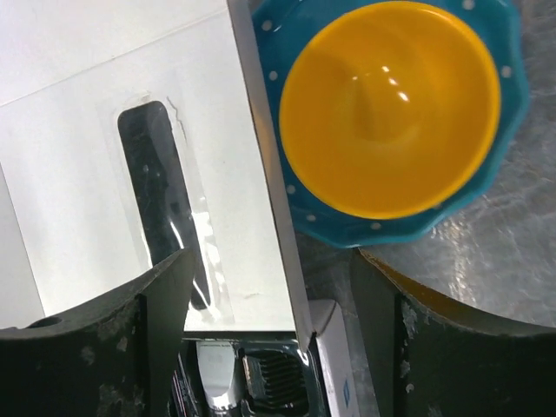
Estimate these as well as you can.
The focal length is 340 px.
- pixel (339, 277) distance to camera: 27.2 cm
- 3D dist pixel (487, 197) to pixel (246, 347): 20.0 cm
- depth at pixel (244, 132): 21.0 cm
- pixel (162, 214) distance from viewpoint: 24.5 cm
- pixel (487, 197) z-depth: 22.8 cm
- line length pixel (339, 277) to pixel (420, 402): 19.3 cm
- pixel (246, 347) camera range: 25.1 cm
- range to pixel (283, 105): 19.4 cm
